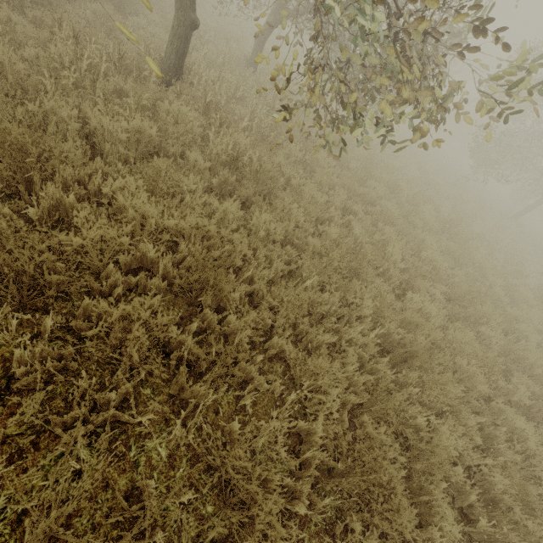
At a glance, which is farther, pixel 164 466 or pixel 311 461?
pixel 311 461

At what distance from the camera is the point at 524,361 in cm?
530

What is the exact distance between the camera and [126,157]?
4.08m

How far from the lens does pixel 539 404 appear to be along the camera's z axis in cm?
480

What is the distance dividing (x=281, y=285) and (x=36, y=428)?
9.55 feet

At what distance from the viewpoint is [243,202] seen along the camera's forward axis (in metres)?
5.23

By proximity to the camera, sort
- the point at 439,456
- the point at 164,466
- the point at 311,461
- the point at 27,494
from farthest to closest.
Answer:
the point at 439,456, the point at 311,461, the point at 164,466, the point at 27,494

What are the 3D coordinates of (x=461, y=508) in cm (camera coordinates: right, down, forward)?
(227, 284, 325)

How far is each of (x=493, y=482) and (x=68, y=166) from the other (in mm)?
6472

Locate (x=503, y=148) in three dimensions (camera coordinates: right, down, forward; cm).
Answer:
(1350, -718, 1580)

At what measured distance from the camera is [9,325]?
2.33m

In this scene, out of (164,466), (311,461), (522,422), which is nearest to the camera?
(164,466)

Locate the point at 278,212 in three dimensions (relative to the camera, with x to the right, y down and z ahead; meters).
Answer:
(0.12, -0.98, 4.50)

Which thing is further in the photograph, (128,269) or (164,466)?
(128,269)

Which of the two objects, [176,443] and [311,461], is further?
[311,461]

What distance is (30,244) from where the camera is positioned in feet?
8.09

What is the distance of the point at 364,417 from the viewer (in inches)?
126

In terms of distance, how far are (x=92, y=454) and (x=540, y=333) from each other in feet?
34.1

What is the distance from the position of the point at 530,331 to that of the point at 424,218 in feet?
12.6

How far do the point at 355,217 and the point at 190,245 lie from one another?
4.86 m

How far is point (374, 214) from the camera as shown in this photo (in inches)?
289

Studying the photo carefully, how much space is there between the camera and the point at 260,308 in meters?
3.53

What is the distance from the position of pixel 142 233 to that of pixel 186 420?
214 centimetres
